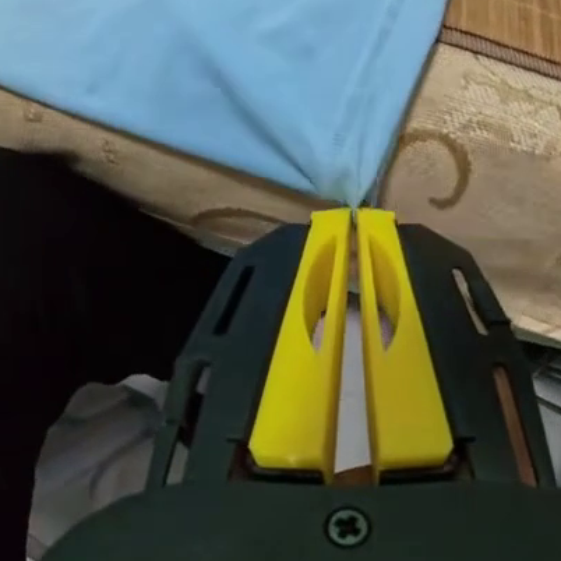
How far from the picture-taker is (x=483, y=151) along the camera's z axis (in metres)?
0.171

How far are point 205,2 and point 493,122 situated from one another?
168mm

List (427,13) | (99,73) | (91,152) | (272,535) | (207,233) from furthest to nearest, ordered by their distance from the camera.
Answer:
(207,233)
(91,152)
(99,73)
(427,13)
(272,535)

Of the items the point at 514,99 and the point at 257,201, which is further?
the point at 257,201

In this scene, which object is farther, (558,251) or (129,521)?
(558,251)

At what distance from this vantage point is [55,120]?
219 millimetres

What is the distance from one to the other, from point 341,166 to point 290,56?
2.48 inches

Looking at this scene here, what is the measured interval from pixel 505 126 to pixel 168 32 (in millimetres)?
188

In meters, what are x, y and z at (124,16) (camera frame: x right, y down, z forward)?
(-0.098, -0.148, 0.186)

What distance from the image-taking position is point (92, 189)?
10.96 inches

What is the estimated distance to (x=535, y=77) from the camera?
161 millimetres

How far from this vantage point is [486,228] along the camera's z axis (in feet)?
0.661

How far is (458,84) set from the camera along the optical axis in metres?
0.164

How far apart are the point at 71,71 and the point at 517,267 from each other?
305 millimetres

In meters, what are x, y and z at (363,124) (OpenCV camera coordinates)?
(0.036, -0.071, 0.164)

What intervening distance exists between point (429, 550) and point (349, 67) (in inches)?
7.23

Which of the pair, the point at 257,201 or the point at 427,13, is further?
the point at 257,201

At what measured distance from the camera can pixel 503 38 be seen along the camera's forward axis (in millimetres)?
163

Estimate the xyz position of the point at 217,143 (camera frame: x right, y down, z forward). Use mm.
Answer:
(-33, -67, 186)

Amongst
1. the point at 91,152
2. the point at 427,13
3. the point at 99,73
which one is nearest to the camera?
the point at 427,13

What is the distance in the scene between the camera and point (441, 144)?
0.575ft

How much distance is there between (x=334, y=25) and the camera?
16.5 centimetres

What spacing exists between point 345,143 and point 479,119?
0.072m
